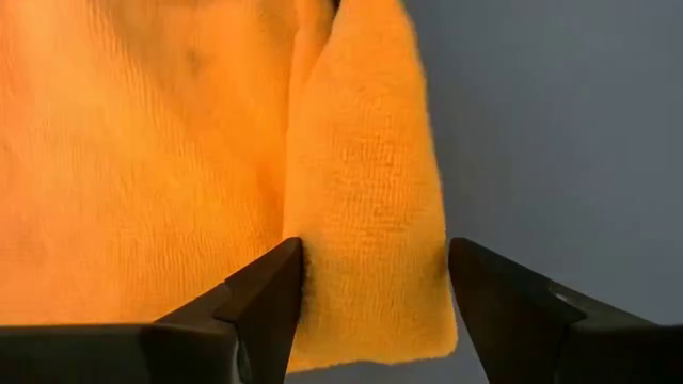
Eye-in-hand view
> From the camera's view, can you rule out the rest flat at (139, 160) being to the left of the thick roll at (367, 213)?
no
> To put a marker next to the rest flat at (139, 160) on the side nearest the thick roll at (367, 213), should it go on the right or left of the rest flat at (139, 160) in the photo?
right
